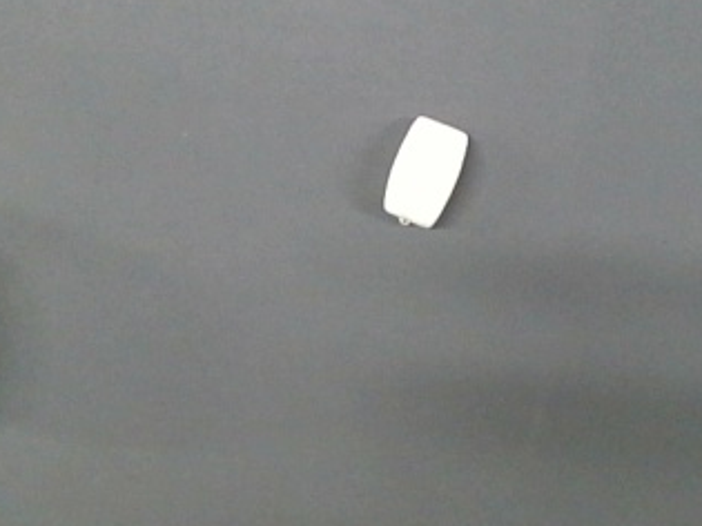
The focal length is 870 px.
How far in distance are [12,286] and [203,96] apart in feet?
0.619

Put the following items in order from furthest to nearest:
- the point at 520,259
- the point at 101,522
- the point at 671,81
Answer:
the point at 101,522 → the point at 520,259 → the point at 671,81

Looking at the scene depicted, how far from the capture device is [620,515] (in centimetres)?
58.6

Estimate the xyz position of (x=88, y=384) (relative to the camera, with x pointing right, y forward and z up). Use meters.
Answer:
(-0.182, 0.607, -0.084)

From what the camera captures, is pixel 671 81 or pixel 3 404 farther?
pixel 3 404

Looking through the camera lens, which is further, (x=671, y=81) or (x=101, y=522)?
(x=101, y=522)

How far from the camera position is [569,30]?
508mm

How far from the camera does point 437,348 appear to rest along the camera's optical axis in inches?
22.45

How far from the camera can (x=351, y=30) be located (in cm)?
52.4

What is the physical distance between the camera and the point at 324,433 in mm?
595

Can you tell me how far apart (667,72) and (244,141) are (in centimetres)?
26.2

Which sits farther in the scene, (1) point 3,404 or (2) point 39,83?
(1) point 3,404

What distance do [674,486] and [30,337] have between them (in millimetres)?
452

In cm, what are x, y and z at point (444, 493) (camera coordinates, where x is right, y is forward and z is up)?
(6.5, 59.7, -16.0)

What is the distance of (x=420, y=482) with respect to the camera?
59.7 centimetres

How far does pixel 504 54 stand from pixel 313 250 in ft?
0.564

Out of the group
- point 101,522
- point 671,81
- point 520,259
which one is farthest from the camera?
point 101,522

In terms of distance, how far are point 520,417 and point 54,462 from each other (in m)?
0.332

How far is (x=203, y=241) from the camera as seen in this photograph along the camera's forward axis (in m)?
0.569

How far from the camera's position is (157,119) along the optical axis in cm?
55.2

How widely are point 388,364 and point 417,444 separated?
0.202ft

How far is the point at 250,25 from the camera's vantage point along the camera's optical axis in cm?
53.0

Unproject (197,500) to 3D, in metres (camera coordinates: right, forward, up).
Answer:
(-0.109, 0.620, -0.170)
